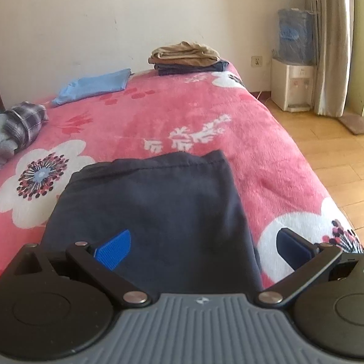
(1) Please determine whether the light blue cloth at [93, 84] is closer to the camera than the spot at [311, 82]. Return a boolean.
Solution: true
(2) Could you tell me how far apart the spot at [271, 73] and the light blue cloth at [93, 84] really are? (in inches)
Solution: 48.1 in
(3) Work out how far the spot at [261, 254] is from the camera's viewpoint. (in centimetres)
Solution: 21.0 cm
